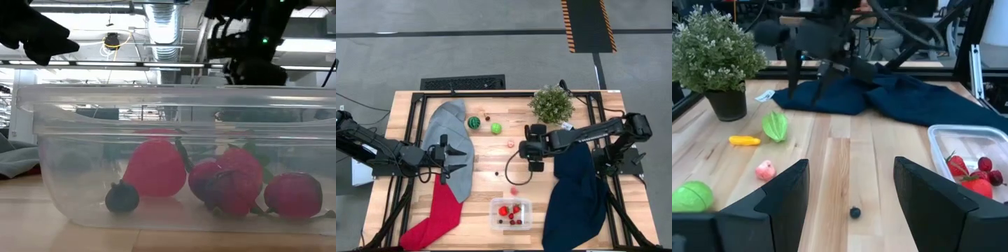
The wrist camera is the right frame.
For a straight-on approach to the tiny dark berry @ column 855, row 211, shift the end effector 2.3 cm to the right and 15.2 cm down.
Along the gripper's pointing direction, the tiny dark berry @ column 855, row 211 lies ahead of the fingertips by 14.9 cm.
